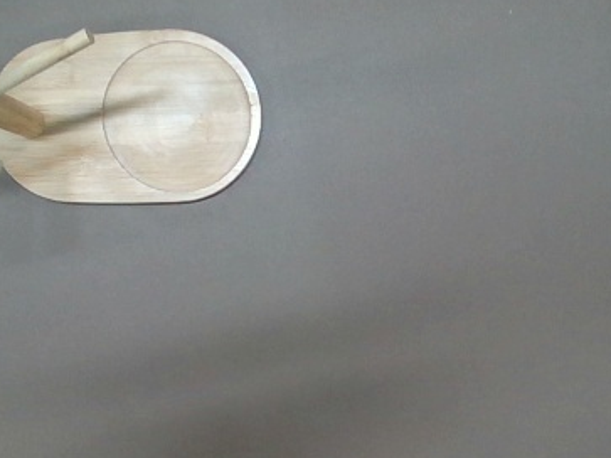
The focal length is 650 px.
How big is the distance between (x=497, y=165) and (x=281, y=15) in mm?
219

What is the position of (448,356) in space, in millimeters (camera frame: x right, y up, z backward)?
(126, -112, -573)

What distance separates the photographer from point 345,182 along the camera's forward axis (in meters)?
0.56

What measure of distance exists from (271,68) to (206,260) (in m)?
0.17

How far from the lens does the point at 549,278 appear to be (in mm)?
579

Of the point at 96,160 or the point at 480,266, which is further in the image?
the point at 480,266

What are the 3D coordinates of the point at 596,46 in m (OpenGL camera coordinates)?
(0.244, 0.152, -0.575)

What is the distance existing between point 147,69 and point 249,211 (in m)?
0.14

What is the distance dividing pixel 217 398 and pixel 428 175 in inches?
10.32

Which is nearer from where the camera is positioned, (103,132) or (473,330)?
(103,132)

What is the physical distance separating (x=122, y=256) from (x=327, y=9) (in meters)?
0.26

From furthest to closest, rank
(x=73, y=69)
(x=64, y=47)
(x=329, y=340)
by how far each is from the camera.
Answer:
(x=329, y=340), (x=73, y=69), (x=64, y=47)

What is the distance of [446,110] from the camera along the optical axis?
0.56 m

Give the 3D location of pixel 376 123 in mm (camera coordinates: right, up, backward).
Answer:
(58, 86, -559)

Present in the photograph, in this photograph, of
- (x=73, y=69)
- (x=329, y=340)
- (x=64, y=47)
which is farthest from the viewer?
(x=329, y=340)

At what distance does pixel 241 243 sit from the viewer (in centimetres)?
55.1

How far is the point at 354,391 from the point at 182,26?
1.108 feet

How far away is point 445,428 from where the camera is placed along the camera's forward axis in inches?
22.65

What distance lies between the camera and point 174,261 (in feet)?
1.79

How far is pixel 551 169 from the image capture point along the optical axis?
1.888 feet

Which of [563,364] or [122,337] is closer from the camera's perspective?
[122,337]

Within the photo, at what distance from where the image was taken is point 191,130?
0.54m

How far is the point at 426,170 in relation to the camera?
565mm
